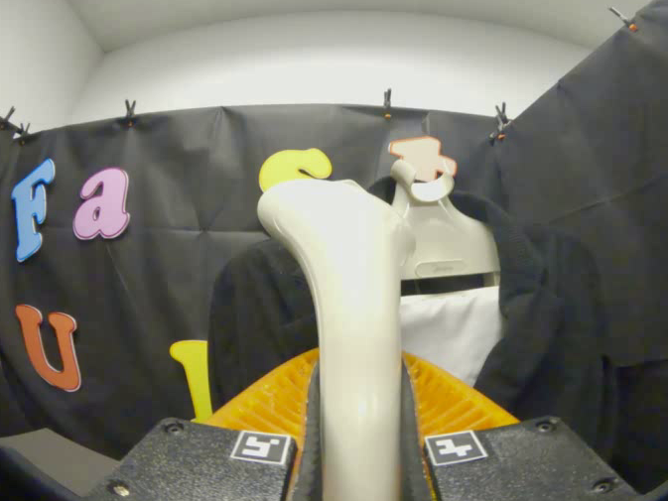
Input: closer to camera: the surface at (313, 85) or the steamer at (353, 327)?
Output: the steamer at (353, 327)
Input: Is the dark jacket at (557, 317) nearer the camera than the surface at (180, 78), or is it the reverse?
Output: the dark jacket at (557, 317)
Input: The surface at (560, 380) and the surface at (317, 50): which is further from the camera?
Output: the surface at (317, 50)
